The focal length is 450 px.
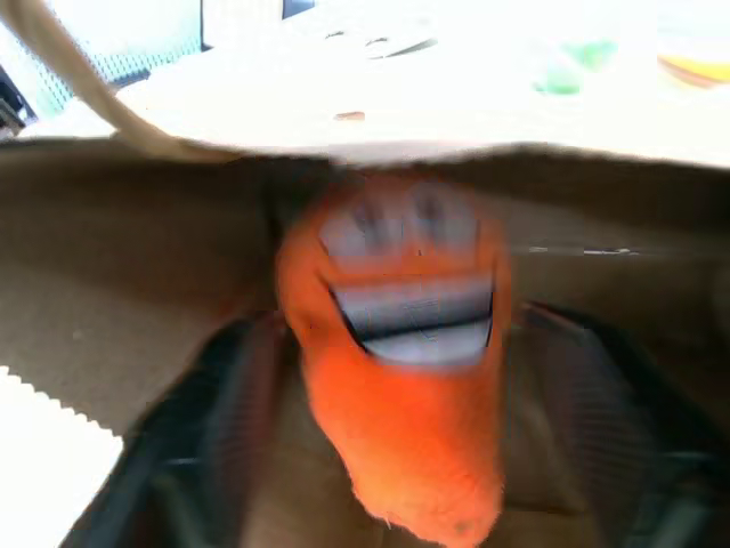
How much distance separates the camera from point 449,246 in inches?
3.98

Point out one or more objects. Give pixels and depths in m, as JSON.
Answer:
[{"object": "orange carrot toy", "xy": [404, 341], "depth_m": 0.093}]

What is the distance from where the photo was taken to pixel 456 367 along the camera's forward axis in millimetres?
91

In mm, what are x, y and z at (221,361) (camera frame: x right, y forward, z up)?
(-23, 76, -15)

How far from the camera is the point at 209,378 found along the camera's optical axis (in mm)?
71

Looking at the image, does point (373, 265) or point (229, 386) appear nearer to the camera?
point (229, 386)

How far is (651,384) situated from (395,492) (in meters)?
0.05

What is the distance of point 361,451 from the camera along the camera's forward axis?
3.75 inches

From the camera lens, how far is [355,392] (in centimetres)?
9.5

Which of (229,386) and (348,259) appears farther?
(348,259)

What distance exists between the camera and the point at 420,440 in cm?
9.1

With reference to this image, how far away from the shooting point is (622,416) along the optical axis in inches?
2.60

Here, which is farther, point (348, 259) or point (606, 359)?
point (348, 259)

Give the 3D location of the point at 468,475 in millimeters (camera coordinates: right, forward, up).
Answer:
(22, 90, -41)

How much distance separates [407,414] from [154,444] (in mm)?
48

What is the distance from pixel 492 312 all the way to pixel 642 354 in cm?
3.0

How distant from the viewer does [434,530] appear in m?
0.09

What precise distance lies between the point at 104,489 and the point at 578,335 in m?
0.08
